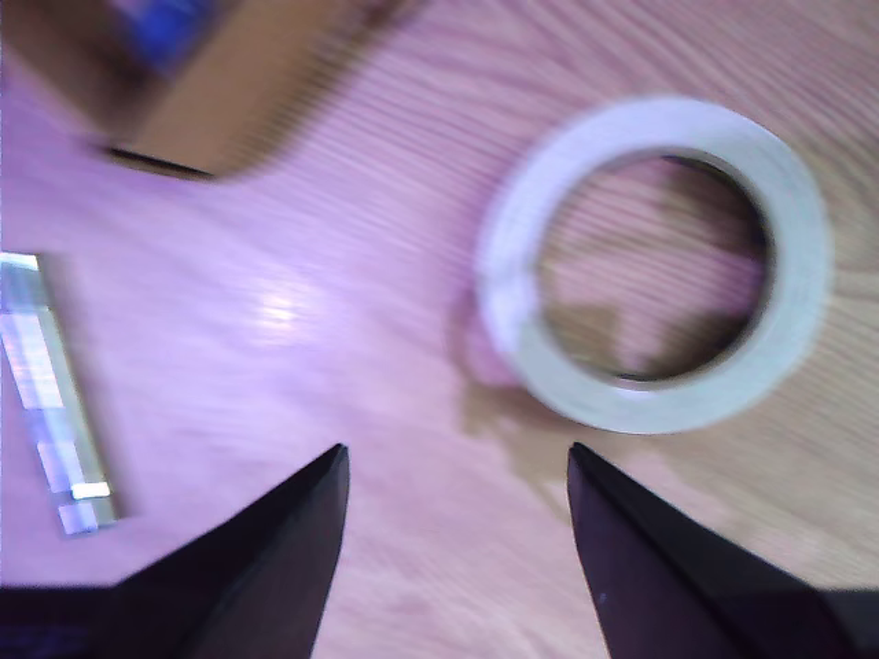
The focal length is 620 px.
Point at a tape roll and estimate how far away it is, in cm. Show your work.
Location: (688, 129)
Edges: (478, 265), (831, 265)
Apparent span = 831 - 478 = 353 px
Physical span ≈ 12.3 cm
Distance = focal length × physical span / apparent span = 620 × 12.3 / 353 = 21.6 cm
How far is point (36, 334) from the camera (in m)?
0.24
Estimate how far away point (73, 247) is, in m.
0.24
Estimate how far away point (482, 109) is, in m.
0.23
